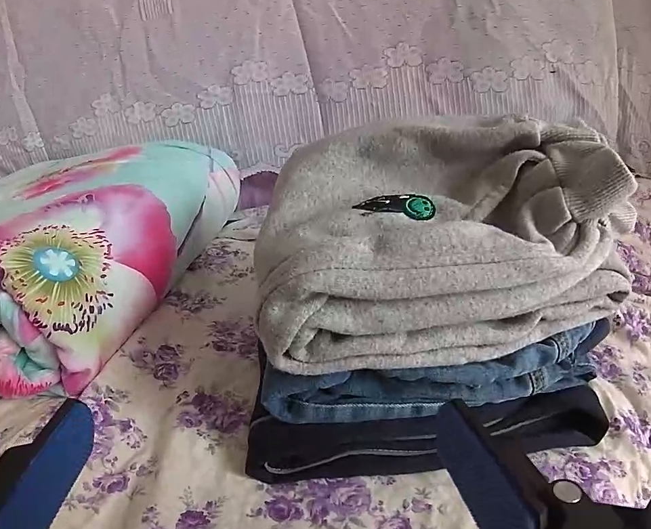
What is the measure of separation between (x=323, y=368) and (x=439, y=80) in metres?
0.468

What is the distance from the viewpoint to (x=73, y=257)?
25.6cm

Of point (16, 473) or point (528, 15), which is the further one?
point (528, 15)

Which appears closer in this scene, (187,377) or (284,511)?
(284,511)

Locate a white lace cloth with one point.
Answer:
(267, 13)

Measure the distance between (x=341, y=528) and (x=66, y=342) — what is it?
0.203m

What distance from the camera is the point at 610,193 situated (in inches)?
7.23

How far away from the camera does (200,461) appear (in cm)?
21.6

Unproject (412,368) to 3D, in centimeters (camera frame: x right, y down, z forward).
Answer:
(4.6, 5.3, 20.8)

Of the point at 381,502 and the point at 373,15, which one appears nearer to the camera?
the point at 381,502

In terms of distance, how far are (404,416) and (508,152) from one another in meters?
0.174

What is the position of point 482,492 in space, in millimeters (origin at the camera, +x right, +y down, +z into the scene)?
(37, 50, 79)

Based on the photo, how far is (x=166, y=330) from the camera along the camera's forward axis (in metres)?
0.338

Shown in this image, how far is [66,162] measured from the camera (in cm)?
50.0

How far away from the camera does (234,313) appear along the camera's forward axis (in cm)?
37.7

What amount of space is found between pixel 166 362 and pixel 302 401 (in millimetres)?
139

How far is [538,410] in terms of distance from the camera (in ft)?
0.755

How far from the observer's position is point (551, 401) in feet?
0.767
